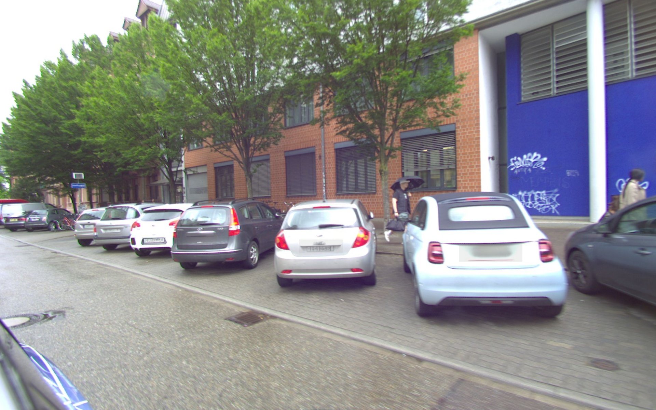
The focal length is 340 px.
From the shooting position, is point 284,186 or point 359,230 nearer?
point 359,230

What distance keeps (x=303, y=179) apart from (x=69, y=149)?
2341 centimetres

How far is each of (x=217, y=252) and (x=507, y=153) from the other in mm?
14619

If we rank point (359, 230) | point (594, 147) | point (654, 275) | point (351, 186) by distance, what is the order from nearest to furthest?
point (654, 275) < point (359, 230) < point (594, 147) < point (351, 186)

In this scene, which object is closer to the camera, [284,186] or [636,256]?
[636,256]

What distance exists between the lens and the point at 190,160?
26.0 metres

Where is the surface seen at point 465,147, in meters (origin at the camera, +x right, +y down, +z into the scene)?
(5.38, -2.08, 12.86)

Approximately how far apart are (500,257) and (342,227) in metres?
2.32

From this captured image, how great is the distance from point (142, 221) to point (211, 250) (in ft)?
12.1

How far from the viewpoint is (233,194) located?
23.0 m

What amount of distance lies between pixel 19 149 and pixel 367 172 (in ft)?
96.1

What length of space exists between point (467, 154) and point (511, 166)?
1.83m

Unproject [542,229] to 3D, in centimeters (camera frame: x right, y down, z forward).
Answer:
(246, 28, 382)

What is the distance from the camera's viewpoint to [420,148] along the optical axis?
46.5 feet

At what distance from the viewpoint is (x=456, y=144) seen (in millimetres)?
13151

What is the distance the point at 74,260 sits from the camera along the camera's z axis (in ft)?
34.1

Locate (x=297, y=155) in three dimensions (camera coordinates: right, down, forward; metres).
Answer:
(-1.41, -2.55, 18.61)

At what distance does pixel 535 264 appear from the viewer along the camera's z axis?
12.4 feet

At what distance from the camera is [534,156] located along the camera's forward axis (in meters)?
12.4

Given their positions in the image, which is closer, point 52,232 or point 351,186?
point 351,186

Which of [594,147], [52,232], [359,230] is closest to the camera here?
[359,230]

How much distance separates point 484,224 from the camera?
4010mm

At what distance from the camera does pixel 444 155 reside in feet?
44.5
